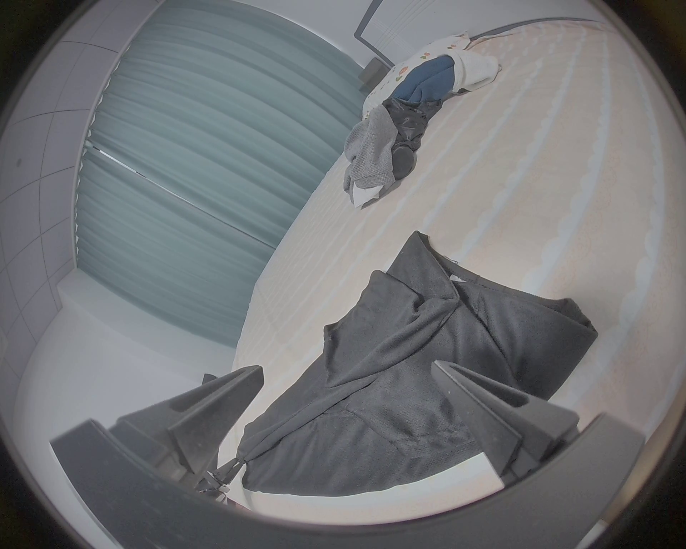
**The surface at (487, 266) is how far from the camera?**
approximately 0.14 metres

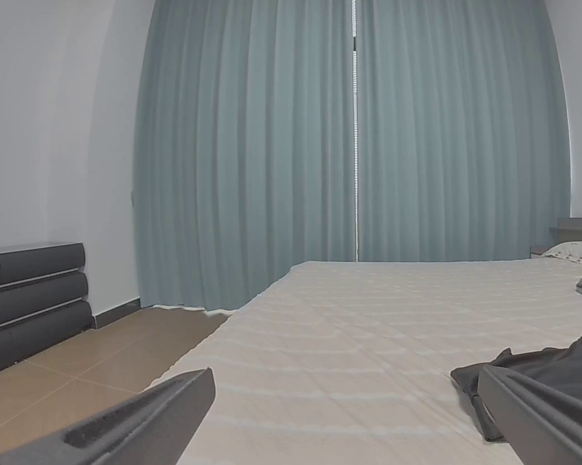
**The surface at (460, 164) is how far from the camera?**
approximately 1.71 metres

